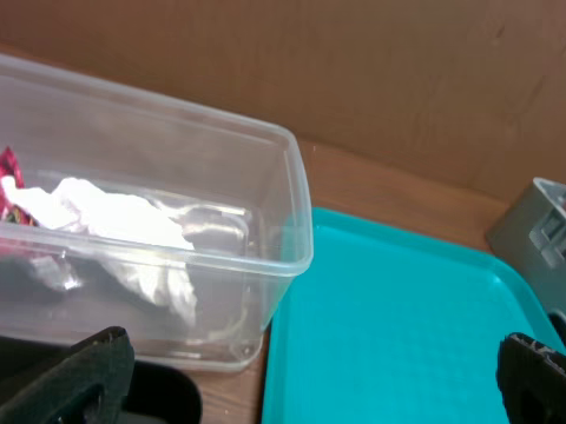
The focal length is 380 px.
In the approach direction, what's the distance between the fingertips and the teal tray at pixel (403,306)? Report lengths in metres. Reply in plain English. The forward distance from the fingertips along the gripper's pointing direction to the teal tray at pixel (403,306) is 0.229 m.
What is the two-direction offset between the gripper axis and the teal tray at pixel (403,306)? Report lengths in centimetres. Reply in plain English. The sideways and vertical offset from the gripper's axis to the teal tray at pixel (403,306) is 8.5 cm to the right and 17.8 cm down.
